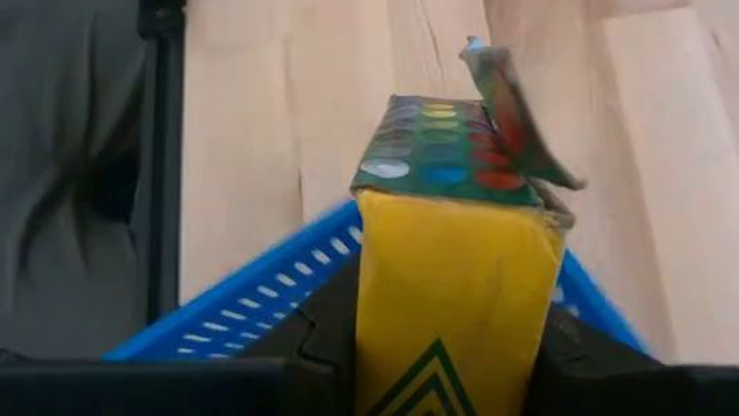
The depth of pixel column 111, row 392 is 34 millimetres.
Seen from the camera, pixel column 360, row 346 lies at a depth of 68 millimetres.
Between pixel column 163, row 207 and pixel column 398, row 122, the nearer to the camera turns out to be pixel column 398, row 122.
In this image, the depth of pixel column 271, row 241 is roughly 197 millimetres.
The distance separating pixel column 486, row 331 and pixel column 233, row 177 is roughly 166 millimetres.
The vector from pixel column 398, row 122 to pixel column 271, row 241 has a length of 120 millimetres.
